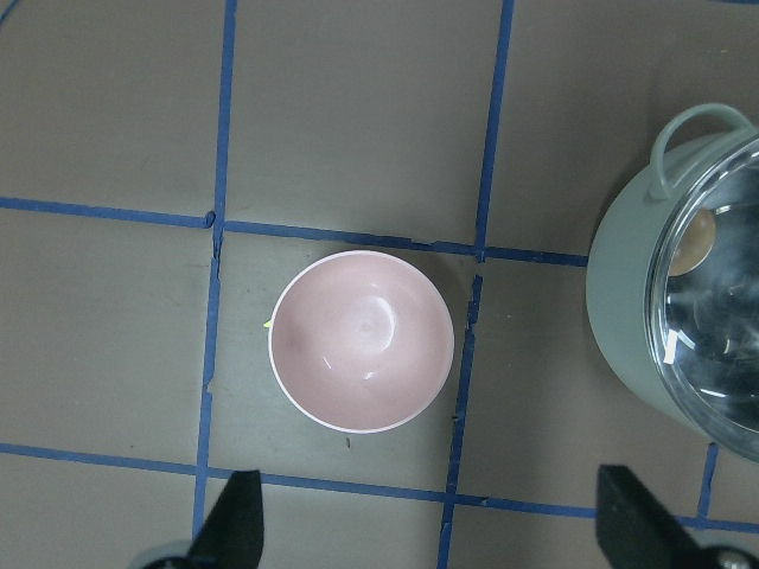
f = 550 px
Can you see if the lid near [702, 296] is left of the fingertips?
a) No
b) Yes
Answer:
a
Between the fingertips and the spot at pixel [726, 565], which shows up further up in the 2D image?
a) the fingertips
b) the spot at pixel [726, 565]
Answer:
a
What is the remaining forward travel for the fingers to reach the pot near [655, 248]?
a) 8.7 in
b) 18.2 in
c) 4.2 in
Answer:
a
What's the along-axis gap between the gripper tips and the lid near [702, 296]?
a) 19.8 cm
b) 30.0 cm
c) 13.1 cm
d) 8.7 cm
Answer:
b
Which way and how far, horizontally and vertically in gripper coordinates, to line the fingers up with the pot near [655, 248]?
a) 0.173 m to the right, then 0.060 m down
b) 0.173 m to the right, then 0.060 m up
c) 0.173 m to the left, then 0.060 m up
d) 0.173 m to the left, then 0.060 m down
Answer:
b
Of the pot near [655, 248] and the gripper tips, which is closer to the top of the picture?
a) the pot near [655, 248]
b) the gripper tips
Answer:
a
